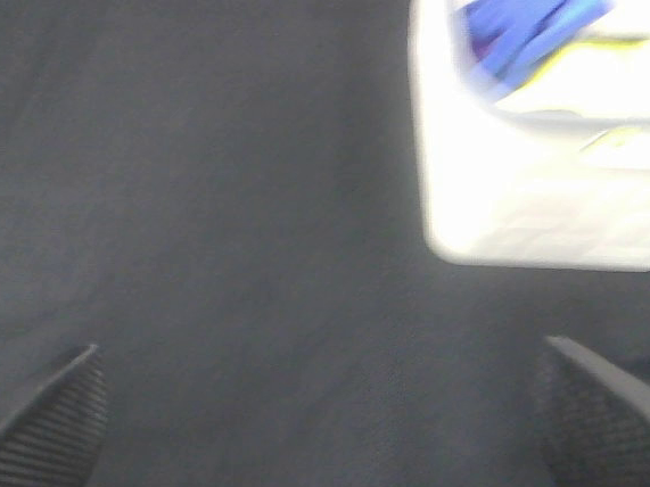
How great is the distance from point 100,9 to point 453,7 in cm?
42.3

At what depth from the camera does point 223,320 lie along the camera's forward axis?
44.8 cm

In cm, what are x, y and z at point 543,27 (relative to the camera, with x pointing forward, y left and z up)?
(49.0, -18.6, 18.4)

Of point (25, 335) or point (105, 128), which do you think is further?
point (105, 128)

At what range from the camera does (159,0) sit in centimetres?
64.1

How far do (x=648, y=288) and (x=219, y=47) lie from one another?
461 millimetres

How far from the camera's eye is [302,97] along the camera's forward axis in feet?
1.845

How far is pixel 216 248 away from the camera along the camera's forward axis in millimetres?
481

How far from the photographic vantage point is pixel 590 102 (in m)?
0.486

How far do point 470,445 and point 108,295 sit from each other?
0.982 feet

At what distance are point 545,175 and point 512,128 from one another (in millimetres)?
48

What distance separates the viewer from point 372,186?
1.663ft

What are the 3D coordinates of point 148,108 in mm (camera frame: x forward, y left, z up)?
(562, 175, 134)

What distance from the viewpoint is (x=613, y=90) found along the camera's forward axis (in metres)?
0.484

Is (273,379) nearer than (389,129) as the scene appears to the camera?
Yes

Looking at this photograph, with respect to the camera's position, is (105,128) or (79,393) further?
(105,128)

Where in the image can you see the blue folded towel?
(526,21)

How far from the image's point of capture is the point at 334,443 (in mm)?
400
